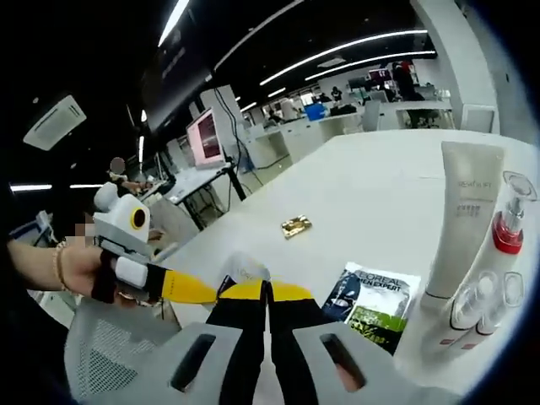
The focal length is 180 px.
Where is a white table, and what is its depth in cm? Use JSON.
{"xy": [371, 186], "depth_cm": 40.6}
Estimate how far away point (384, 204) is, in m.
0.324
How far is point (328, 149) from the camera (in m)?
0.838
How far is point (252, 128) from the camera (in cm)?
361.7
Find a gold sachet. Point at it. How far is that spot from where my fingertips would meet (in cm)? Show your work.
Where the fingertips would meet: at (282, 275), depth ≈ 12.8 cm
Gold sachet: at (295, 225), depth ≈ 39.2 cm
Forward = object depth - fingertip depth = 39.2 - 12.8 = 26.4 cm
Right of the fingertips ≈ 5.1 cm
Down from the fingertips ≈ -0.5 cm
Distance = sqrt(forward^2 + right^2 + down^2) = sqrt(26.4^2 + 5.1^2 + (-0.5)^2) = 26.9 cm
